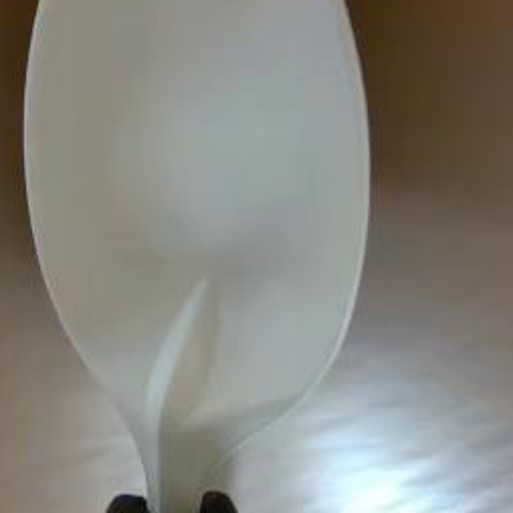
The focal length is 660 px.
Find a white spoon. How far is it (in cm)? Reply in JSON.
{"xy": [198, 152], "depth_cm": 9.4}
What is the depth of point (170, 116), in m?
0.093
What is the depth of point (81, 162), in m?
0.096
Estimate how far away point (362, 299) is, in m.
0.103
